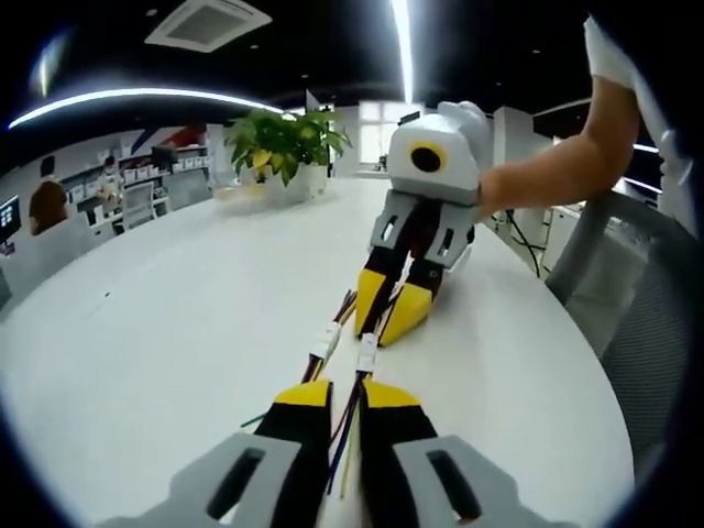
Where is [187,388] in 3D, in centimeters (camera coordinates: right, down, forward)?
(-10.7, 7.6, 11.2)

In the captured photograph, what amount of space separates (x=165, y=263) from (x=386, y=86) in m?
5.471

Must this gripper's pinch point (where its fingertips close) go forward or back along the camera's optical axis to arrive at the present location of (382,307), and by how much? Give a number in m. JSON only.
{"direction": "forward", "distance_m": 0.056}

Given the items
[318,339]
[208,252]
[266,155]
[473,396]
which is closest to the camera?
[473,396]

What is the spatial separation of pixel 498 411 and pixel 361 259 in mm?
236

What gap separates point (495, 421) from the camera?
0.309ft

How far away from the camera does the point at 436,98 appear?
3993mm

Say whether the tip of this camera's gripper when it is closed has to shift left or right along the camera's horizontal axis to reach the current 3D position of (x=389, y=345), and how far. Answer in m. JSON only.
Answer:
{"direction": "right", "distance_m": 0.032}

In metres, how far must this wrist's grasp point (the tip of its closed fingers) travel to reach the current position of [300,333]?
0.059

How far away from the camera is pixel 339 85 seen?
384.9 centimetres

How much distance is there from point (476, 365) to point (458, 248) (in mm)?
89

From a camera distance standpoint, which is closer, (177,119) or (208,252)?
(208,252)

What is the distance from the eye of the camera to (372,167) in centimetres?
524.9

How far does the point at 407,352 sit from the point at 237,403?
118 millimetres

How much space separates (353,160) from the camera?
17.259ft

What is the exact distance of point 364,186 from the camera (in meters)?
1.110

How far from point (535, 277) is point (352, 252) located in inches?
10.72

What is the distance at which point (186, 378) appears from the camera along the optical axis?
0.119m

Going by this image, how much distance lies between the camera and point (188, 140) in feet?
13.955

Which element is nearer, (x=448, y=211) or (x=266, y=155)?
(x=448, y=211)

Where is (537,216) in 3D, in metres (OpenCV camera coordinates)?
(3.031, -0.922, 2.729)

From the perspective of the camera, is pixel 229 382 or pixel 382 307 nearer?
pixel 229 382

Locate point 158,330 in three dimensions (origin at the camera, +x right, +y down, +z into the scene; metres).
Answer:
(-0.177, 0.053, 0.157)

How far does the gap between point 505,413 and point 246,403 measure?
0.156 metres

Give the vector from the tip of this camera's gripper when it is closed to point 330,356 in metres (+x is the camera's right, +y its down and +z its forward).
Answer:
(-0.010, 0.006, 0.026)

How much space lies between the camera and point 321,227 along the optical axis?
0.432 m

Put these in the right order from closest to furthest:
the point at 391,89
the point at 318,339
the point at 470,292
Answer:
1. the point at 318,339
2. the point at 470,292
3. the point at 391,89
